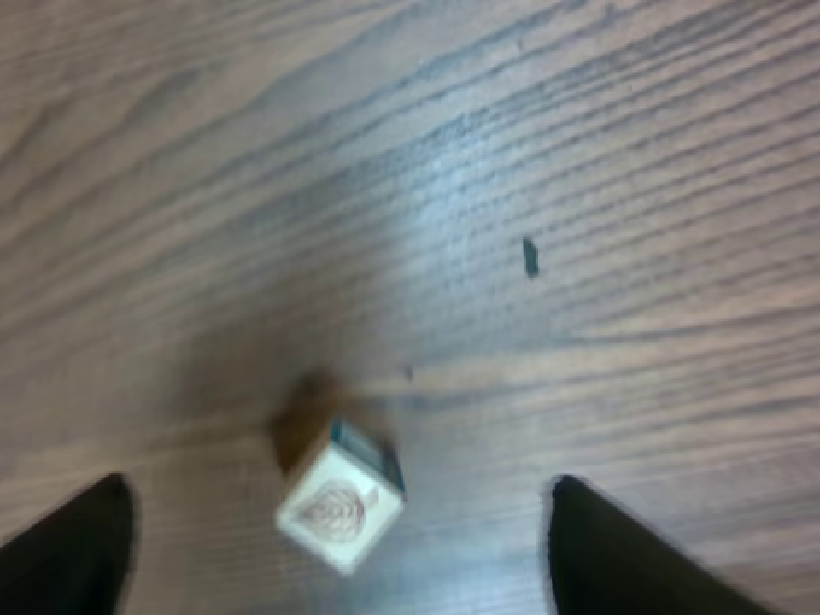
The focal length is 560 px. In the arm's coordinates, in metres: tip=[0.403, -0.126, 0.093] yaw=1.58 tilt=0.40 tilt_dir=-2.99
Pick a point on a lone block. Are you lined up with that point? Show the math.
Lone block: at (340, 501)
Spot straight below the gripper: (347, 387)
Offset right in the image: about 0.000 m
Offset up in the image: about -0.029 m
Image right, in the arm's axes = (cos(yaw), sin(yaw)) = (cos(1.58), sin(1.58)) = (-0.009, 1.000)
Image up, in the arm's axes = (-sin(yaw), cos(yaw)) = (-1.000, -0.009)
Move = offset right * image right + offset up * image up = 0.000 * (-0.009, 1.000) + (-0.029) * (-1.000, -0.009) = (0.029, 0.000) m
New position = tip + move = (0.403, -0.126) + (0.029, 0.000) = (0.432, -0.126) m
Distance to move = sqrt(0.029^2 + 0.000^2) = 0.029 m
Lined up (within 0.02 m)? 0.029 >= 0.02, so no
